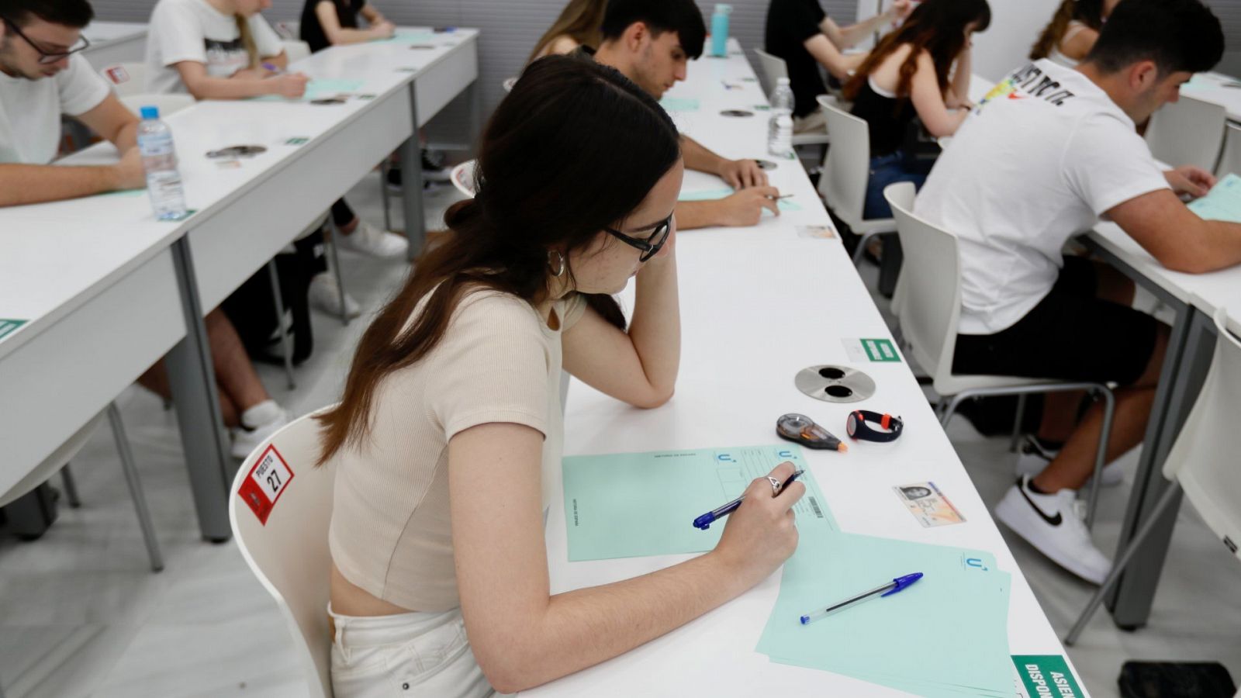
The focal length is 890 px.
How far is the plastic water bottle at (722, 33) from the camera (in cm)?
463.7
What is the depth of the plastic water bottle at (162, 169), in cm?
185.4
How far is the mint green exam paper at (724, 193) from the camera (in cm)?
220.5
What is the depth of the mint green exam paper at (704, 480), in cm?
107.8
